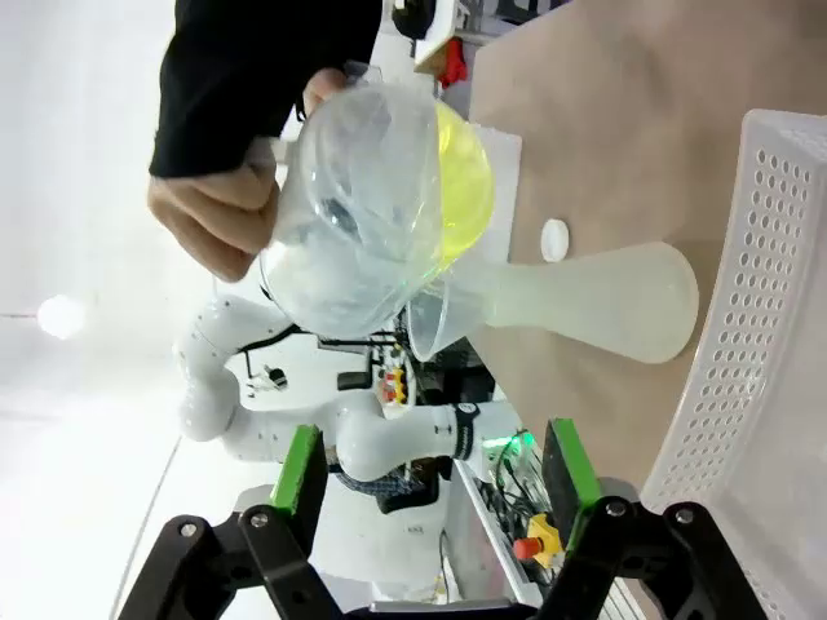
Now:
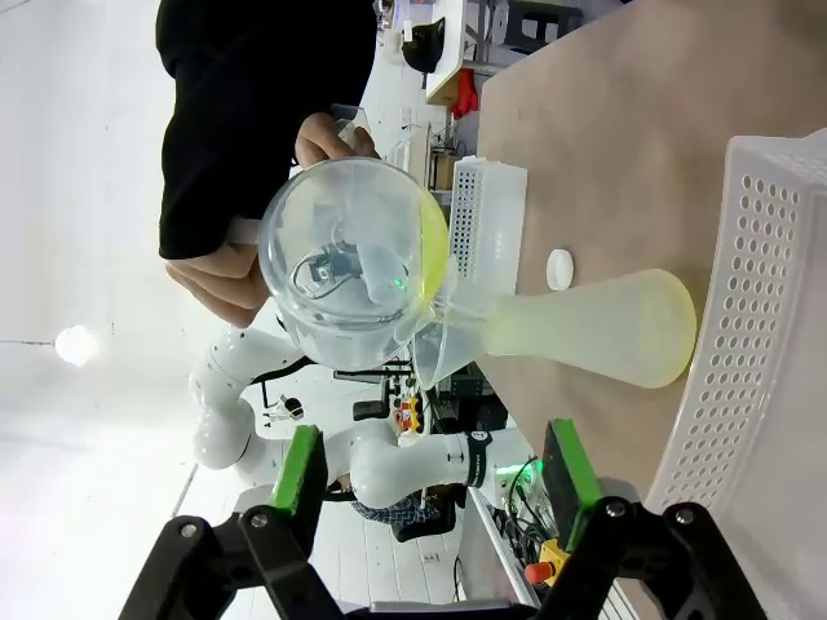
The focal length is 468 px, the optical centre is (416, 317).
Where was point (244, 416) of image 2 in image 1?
[229, 387]
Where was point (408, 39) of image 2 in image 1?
[400, 6]
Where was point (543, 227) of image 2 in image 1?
[538, 197]
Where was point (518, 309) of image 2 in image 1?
[518, 278]
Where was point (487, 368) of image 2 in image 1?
[476, 340]
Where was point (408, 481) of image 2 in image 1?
[395, 453]
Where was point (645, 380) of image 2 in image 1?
[645, 355]
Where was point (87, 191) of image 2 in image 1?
[70, 162]
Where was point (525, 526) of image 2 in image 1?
[512, 500]
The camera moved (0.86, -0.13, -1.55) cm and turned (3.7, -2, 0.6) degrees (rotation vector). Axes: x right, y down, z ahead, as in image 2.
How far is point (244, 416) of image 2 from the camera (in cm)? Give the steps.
Same point in image 1: (229, 387)
Lens distortion: too large to triangulate
Depth: about 86.9 cm
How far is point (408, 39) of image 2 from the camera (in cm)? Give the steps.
Same point in image 1: (400, 6)
Lens distortion: too large to triangulate
Depth: about 132.2 cm
